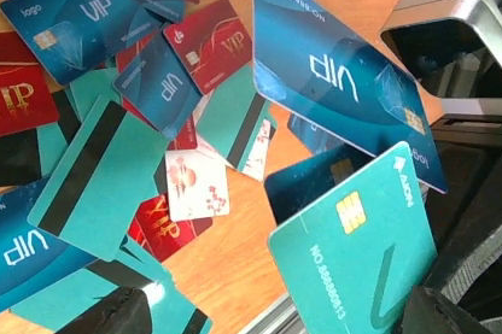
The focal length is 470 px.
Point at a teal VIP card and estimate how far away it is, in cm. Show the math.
Position in the image: (88, 203)
Edges: (68, 243), (142, 122)
Size in pixels = √((142 − 68)² + (243 − 122)²) = 142 px
Actual size ≈ 8.4 cm
Distance = focal length × actual size ÷ size in pixels = 470 × 8.4 ÷ 142 = 27.8 cm
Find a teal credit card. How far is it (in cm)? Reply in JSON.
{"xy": [351, 255], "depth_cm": 13.8}
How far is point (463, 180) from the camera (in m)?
0.176
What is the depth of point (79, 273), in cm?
25.8
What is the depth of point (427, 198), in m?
0.182
